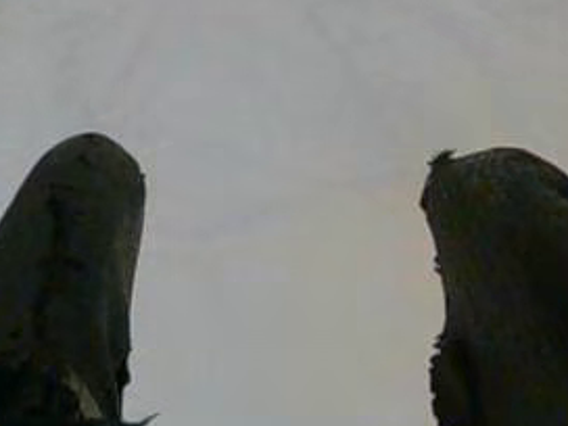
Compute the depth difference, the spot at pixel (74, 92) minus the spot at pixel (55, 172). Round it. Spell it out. Twenty-one centimetres.
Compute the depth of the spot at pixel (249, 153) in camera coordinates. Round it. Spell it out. Twenty-nine centimetres.
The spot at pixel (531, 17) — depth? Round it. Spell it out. Thirty-five centimetres.
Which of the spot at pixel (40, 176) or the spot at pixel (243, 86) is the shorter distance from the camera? The spot at pixel (40, 176).
